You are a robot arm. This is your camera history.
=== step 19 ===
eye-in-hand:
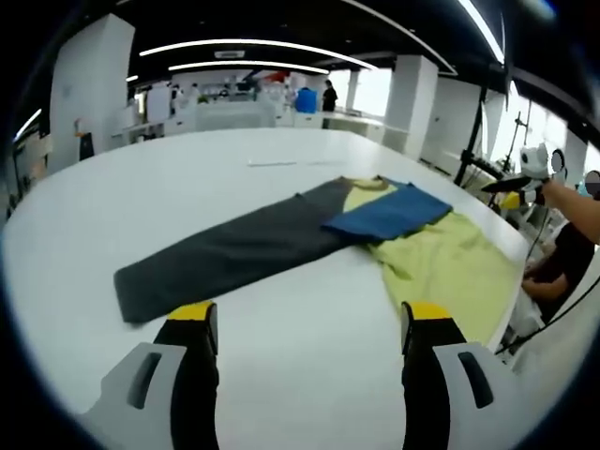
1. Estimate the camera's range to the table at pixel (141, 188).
Looks like 0.331 meters.
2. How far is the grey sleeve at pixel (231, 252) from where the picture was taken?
Depth: 0.225 meters.
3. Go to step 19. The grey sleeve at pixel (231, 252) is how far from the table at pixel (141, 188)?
0.328 meters or so.
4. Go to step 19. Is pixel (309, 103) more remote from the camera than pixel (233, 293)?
yes
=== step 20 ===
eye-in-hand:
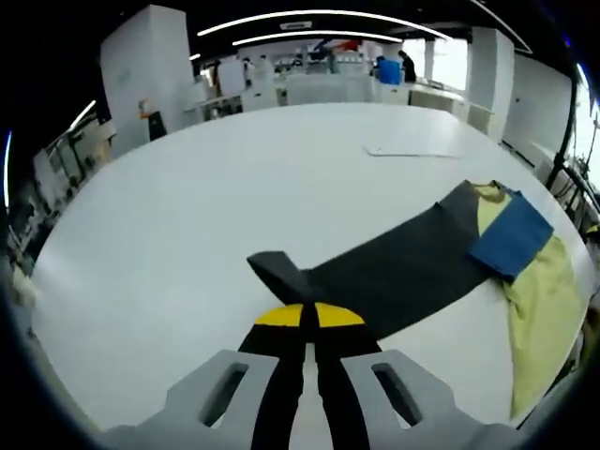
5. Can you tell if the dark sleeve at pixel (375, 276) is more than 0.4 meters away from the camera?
no
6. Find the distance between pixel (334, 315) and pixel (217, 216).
Approximately 0.266 meters.
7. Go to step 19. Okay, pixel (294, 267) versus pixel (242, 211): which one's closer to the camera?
That's pixel (294, 267).
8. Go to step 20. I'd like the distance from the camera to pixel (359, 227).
Around 0.259 meters.
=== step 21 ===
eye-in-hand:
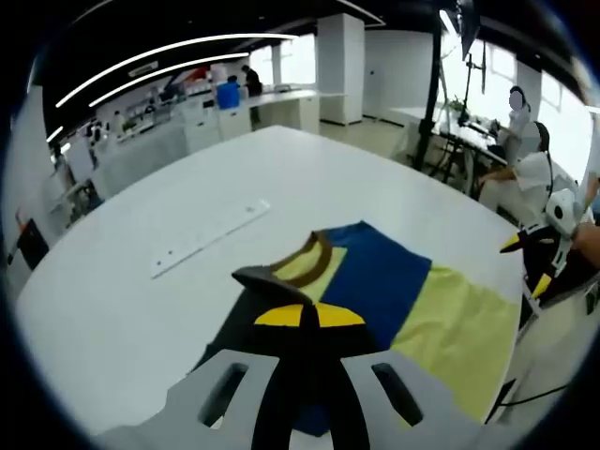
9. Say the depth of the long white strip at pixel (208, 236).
It's 0.366 meters away.
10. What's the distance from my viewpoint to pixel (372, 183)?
Close to 0.501 meters.
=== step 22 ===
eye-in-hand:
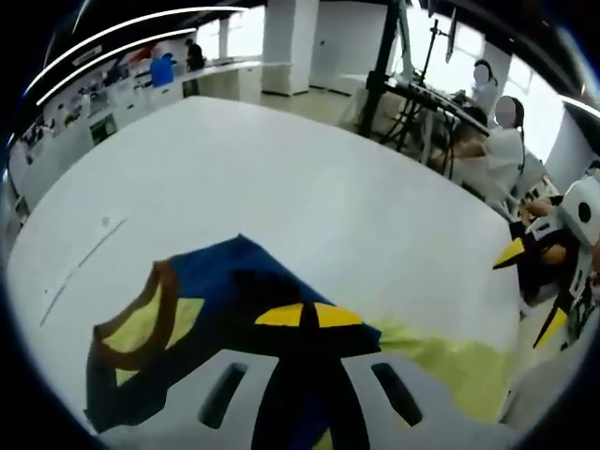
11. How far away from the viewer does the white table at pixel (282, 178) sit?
The camera is 0.273 meters from the white table at pixel (282, 178).
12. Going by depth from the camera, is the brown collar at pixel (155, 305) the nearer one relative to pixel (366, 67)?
yes
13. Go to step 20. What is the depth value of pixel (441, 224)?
Around 0.247 meters.
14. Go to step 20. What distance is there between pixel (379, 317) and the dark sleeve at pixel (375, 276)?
About 0.047 meters.
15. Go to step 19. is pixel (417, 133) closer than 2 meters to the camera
no
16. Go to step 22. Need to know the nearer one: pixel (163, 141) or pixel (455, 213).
Going with pixel (455, 213).
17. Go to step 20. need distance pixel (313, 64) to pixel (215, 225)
About 6.241 meters, straight-line.
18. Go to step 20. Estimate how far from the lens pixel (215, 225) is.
Pixel (215, 225) sits about 0.284 meters away.
